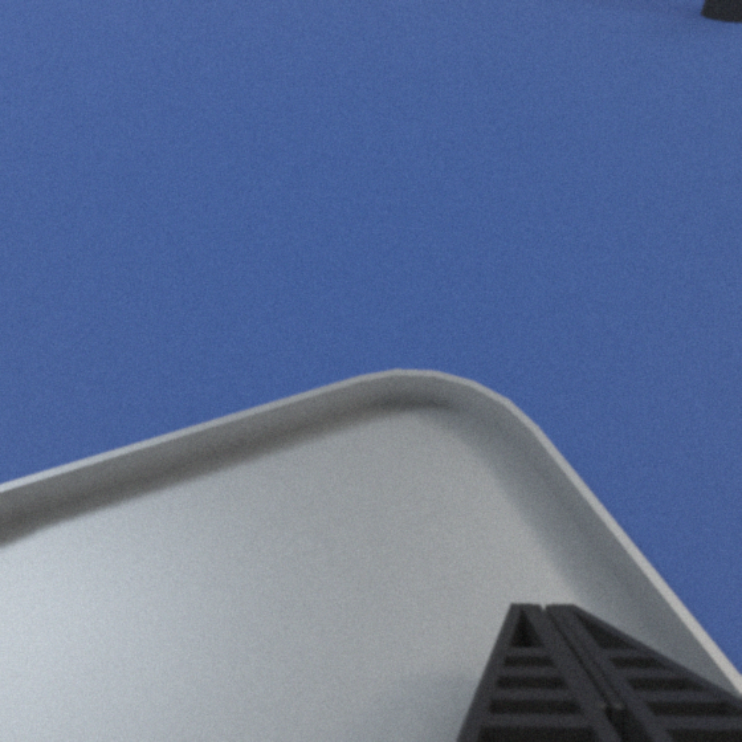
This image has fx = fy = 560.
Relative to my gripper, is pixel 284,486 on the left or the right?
Left.

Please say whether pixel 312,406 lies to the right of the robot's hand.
Nope.

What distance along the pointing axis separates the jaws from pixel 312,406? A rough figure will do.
5 cm.

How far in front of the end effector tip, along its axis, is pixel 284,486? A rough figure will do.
4 cm.

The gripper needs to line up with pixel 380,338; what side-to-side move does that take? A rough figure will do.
3 cm to the left.

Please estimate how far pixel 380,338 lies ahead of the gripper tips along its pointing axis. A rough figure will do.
8 cm.

